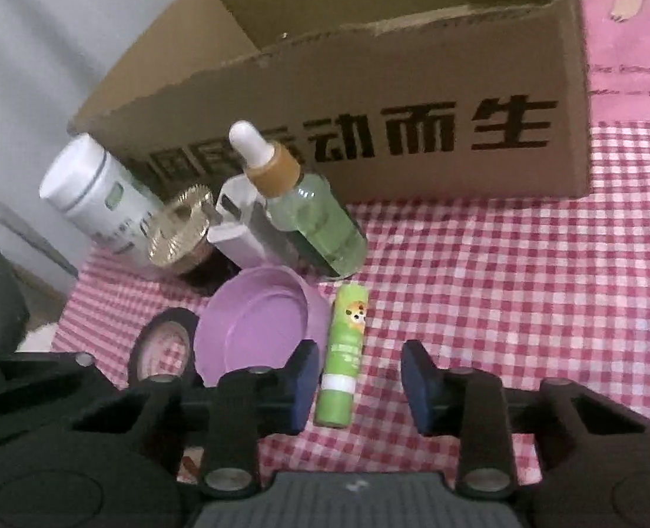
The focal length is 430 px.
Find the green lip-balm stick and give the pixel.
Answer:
[343,365]

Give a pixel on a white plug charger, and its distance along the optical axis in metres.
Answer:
[240,229], 0.215 metres

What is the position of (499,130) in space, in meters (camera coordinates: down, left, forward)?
(-0.054, -0.071, 0.164)

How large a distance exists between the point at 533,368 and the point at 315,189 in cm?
12.0

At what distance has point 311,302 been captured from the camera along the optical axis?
0.20 metres

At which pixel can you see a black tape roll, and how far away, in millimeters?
(163, 353), 255 millimeters

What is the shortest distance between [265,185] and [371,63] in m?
0.07

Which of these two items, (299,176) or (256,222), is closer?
(299,176)

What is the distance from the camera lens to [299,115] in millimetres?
192

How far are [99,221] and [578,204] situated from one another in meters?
0.27

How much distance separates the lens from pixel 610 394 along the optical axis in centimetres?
13.9

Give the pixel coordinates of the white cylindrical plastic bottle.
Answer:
[93,194]

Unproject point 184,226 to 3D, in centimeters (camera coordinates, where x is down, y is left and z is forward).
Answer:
(-2.1, 8.1, 24.5)

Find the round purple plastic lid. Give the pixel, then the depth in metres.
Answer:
(258,326), 0.234 metres

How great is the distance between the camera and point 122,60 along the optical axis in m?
0.29

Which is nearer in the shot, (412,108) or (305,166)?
(412,108)

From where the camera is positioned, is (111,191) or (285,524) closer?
(285,524)

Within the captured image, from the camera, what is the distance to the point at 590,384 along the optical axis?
0.15 meters

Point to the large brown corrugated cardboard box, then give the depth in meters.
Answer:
(411, 123), 0.177 meters

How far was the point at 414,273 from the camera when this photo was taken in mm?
210

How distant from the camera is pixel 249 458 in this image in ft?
0.21

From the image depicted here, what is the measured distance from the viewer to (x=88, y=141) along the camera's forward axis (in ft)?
0.79

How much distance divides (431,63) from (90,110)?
250 millimetres
